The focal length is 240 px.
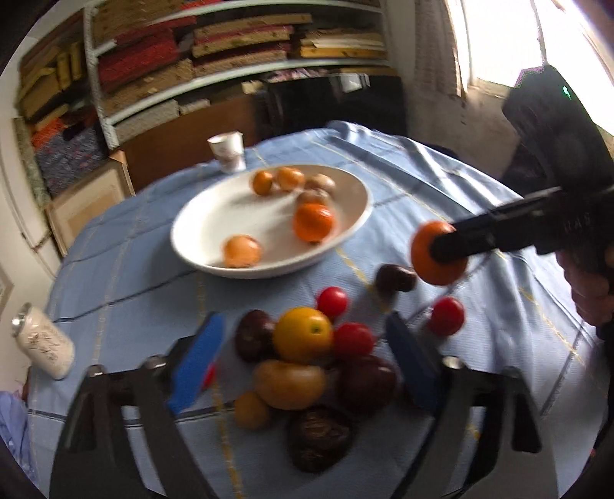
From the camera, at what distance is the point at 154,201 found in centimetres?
46.7

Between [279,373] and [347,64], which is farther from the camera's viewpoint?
[347,64]

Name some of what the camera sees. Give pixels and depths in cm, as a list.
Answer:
- brown cabinet (184, 141): 106.2 cm

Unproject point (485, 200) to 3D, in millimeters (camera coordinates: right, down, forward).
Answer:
(289, -84, 288)

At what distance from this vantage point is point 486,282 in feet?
0.63

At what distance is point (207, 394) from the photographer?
152 mm

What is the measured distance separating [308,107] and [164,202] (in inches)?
41.39

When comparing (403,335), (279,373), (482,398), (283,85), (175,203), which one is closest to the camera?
(482,398)

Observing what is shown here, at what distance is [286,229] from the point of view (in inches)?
11.45

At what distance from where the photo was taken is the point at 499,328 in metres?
0.15

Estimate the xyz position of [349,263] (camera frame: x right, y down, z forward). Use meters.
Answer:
(0.047, 0.010, 0.243)

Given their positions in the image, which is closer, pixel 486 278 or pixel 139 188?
pixel 486 278

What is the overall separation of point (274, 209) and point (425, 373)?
297mm

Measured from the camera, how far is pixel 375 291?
0.694ft

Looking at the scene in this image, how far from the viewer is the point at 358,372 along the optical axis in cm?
12.8

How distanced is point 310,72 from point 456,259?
62.43 inches

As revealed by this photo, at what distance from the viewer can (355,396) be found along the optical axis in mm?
120

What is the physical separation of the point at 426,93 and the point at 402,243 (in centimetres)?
159.6
